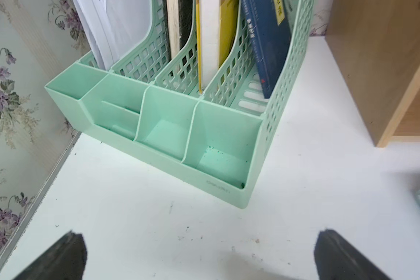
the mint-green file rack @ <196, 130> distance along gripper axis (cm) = 20.3
